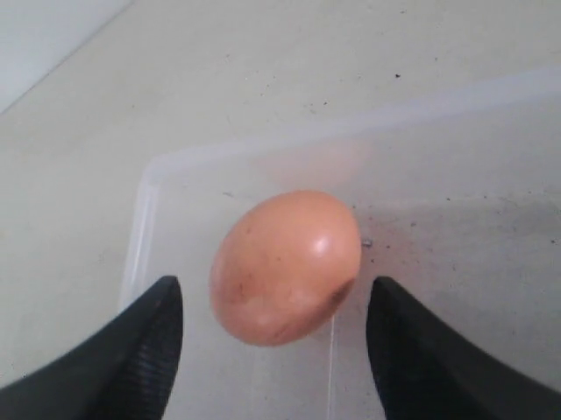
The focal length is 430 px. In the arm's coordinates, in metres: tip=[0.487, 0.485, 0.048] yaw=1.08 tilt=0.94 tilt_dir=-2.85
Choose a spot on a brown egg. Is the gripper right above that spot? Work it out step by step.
Brown egg: at (287, 262)
Where the gripper would land: (277, 307)
Offset right in the picture: about 0.004 m
Offset up in the picture: about 0.012 m
Picture right, in the arm's axes = (cos(yaw), sin(yaw)) = (cos(1.08), sin(1.08)) = (0.471, 0.882)
Picture up, in the arm's axes = (-sin(yaw), cos(yaw)) = (-0.882, 0.471)
Move = offset right * picture right + offset up * picture up = 0.004 * (0.471, 0.882) + 0.012 * (-0.882, 0.471) = (-0.009, 0.009) m
Goal = tip + move = (0.487, 0.485) + (-0.009, 0.009) = (0.478, 0.494) m
Length of the move = sqrt((-0.009)^2 + 0.009^2) = 0.013 m
Lined up (within 0.02 m)? 0.013 < 0.02, so yes
